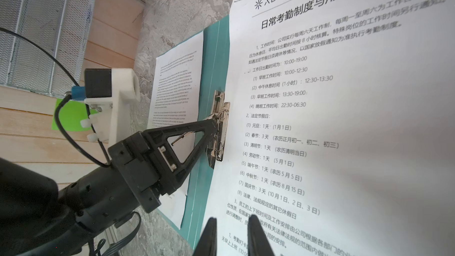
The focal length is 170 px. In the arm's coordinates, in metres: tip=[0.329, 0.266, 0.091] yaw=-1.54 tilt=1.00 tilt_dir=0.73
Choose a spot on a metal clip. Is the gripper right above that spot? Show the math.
Metal clip: at (220, 128)
Going straight down, the gripper lands at: (286, 206)
Gap right in the image ≈ -0.079 m
Gap up in the image ≈ 0.078 m
Image right, in the arm's axes = (cos(yaw), sin(yaw)) = (cos(-1.54), sin(-1.54)) = (0.031, -1.000)
Image up, in the arm's axes = (-sin(yaw), cos(yaw)) = (1.000, 0.031)
Move = gap right × image right + gap up × image up = -0.079 × (0.031, -1.000) + 0.078 × (1.000, 0.031) = (0.076, 0.081) m
Target = tip + move = (0.329, 0.266) + (0.076, 0.081) = (0.405, 0.347) m
Length of the move = √(0.076² + 0.081²) = 0.111 m
Lined up (within 0.02 m)? 0.111 ≥ 0.02, so no
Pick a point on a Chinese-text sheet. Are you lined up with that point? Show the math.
Chinese-text sheet: at (337, 113)
Going straight down, the gripper lands at: (286, 206)
Gap right in the image ≈ 0.047 m
Gap up in the image ≈ 0.068 m
Image right, in the arm's axes = (cos(yaw), sin(yaw)) = (cos(-1.54), sin(-1.54)) = (0.031, -1.000)
Image up, in the arm's axes = (-sin(yaw), cos(yaw)) = (1.000, 0.031)
Move = gap right × image right + gap up × image up = 0.047 × (0.031, -1.000) + 0.068 × (1.000, 0.031) = (0.069, -0.045) m
Target = tip + move = (0.329, 0.266) + (0.069, -0.045) = (0.398, 0.221) m
Length of the move = √(0.069² + (-0.045)²) = 0.082 m
Lined up (within 0.02 m)? 0.082 ≥ 0.02, so no
